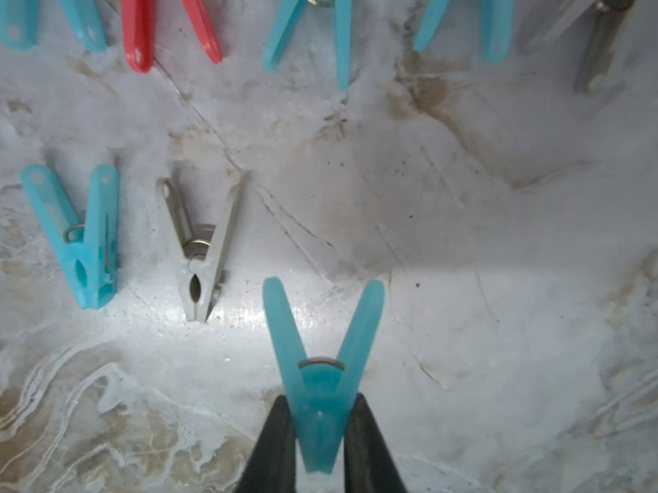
how far away is the point at (339, 129) from the camera in this shot
[a] 1.3 cm
[b] 5.6 cm
[c] 11.8 cm
[d] 2.7 cm
c

how far away is the grey peg @ (199, 254) from the camera in this shot
[a] 24.8 cm
[b] 12.2 cm
b

how far away is the teal peg @ (321, 411) from the camera in this shot
[a] 8.3 cm
[b] 13.6 cm
a

how far away is the point at (237, 204) from the camera in this shot
[a] 12.3 cm
[b] 6.7 cm
[c] 22.6 cm
a

how far away is the point at (69, 1) from the camera in this shot
[a] 4.9 cm
[b] 9.2 cm
[c] 17.3 cm
b

how far away is the point at (127, 237) from the camera in this shot
[a] 12.8 cm
[b] 6.5 cm
[c] 3.3 cm
a

